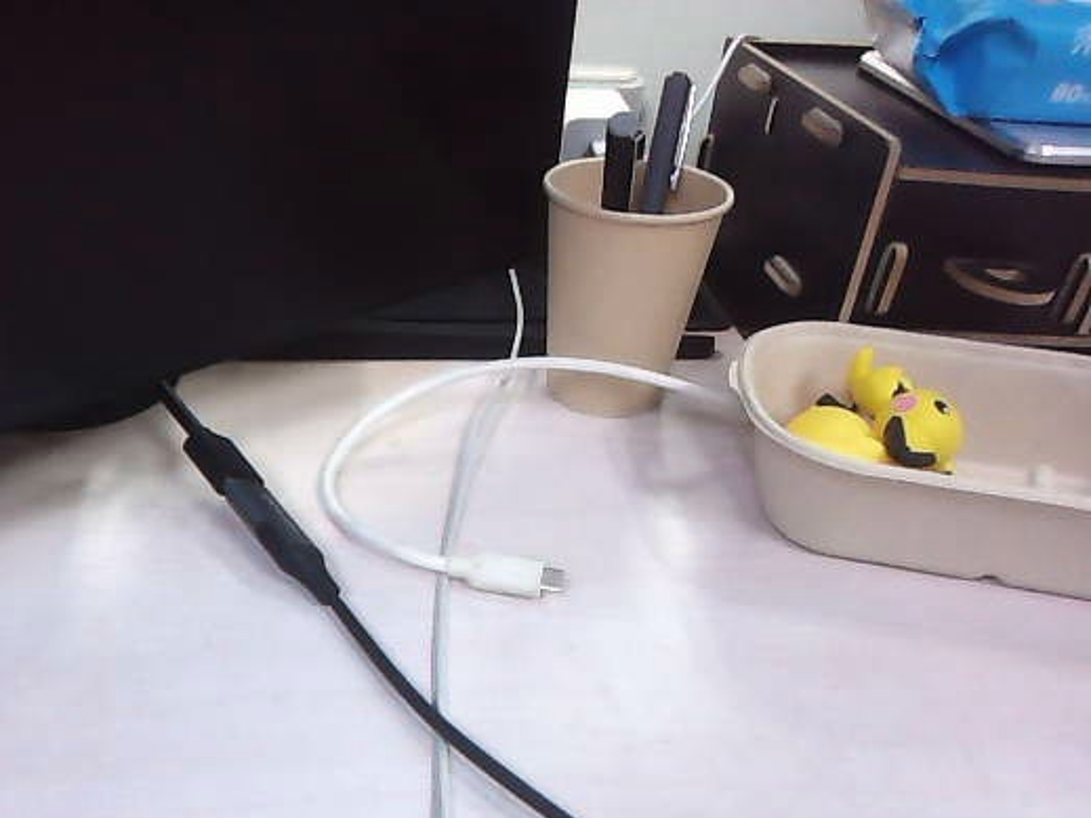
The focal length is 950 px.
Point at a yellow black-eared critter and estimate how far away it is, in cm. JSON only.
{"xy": [909, 417], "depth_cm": 33.3}
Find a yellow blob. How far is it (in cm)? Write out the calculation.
Location: (837, 434)
Edges: (793, 417), (880, 443)
Apparent span = sqrt((880 - 793)^2 + (443 - 417)^2) = 91 px
Actual span: about 3.1 cm
Depth = focal length * actual span / apparent span = 950 * 3.1 / 91 = 32.4 cm
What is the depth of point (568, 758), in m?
0.26
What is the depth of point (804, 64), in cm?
45.7
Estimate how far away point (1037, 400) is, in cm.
37.2
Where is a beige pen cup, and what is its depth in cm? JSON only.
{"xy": [631, 253], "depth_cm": 36.2}
